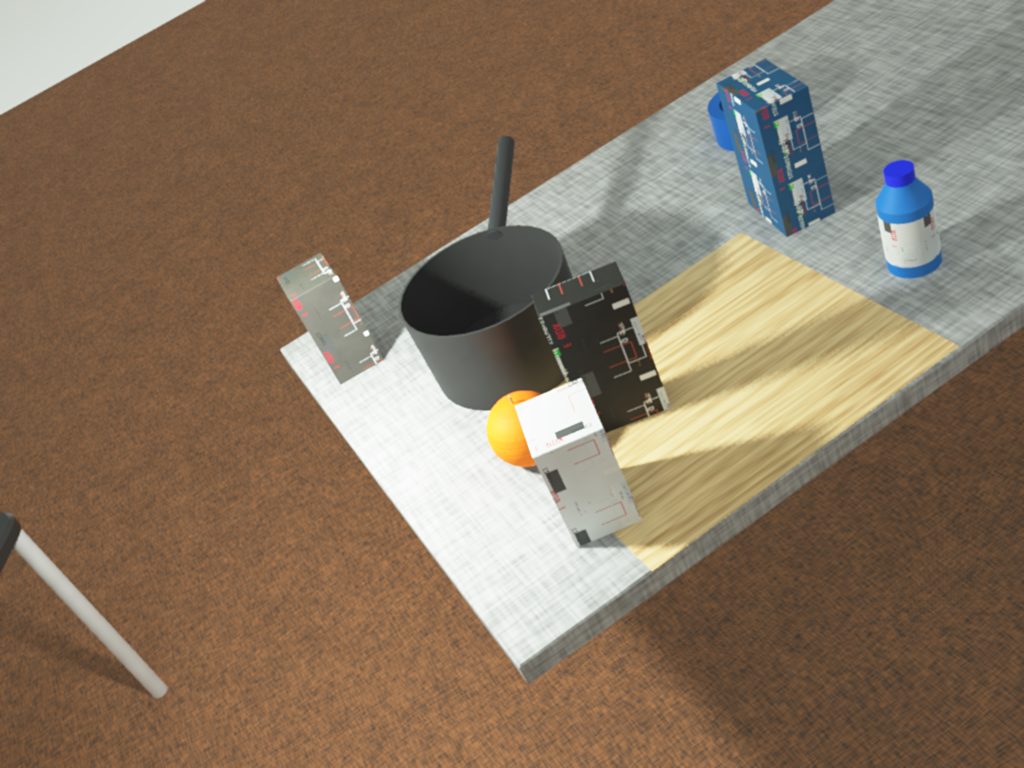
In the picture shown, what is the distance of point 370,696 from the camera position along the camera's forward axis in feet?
6.151

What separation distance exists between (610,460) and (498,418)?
171 mm

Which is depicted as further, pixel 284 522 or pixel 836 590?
pixel 284 522

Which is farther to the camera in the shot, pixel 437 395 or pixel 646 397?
pixel 437 395

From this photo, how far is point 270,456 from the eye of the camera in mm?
2455

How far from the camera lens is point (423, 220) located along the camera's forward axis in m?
2.977

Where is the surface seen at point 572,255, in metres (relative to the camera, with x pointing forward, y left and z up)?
(1.503, -0.078, 0.166)

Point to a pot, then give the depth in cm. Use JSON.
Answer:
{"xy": [484, 298], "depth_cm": 144.9}

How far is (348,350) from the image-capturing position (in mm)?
1450

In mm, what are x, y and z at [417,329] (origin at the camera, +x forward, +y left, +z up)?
(1371, 111, 64)

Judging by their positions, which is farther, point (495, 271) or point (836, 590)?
point (836, 590)

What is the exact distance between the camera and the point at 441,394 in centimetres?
138.2

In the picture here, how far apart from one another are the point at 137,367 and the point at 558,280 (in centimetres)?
193.8

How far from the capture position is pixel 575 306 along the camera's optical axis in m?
1.127

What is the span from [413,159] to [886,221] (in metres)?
2.203

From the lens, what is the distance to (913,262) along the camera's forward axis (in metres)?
1.226

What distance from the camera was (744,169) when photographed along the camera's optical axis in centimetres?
139.9

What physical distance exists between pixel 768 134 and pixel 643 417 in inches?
13.76
